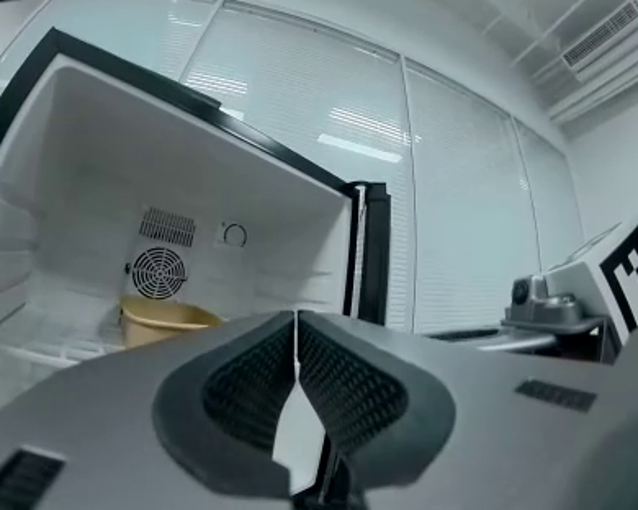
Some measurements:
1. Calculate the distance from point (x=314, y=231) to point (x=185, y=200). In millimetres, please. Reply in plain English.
About 216 millimeters.
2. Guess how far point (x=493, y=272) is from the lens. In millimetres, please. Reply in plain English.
Its depth is about 1185 millimeters.
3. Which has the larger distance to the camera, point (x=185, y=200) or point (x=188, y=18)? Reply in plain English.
I'd go with point (x=188, y=18).
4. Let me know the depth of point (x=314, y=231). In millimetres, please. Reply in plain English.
About 377 millimeters from the camera.
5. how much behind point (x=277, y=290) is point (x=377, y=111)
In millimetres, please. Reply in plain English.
Point (x=377, y=111) sits 605 millimeters further back.
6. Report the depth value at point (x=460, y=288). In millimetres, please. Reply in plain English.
The camera is 1083 millimeters from point (x=460, y=288).
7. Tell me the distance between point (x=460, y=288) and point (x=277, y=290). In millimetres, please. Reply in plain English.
Around 979 millimeters, point to point.
